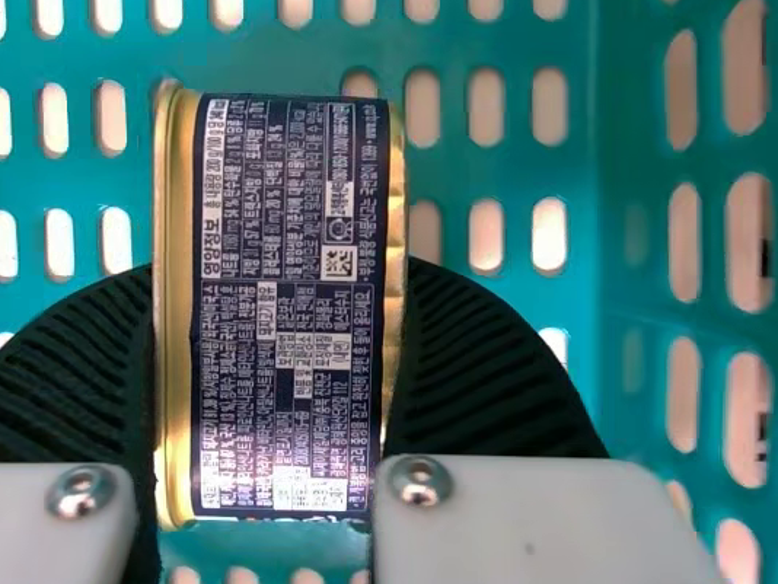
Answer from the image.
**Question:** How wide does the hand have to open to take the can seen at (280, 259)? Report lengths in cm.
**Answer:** 4.7 centimeters wide.

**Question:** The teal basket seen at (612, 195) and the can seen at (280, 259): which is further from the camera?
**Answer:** The teal basket, by depth.

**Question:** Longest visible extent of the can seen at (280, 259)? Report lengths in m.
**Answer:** It's 0.081 meters long.

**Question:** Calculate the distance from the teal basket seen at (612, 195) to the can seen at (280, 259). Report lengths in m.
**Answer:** It comes to 0.102 meters.

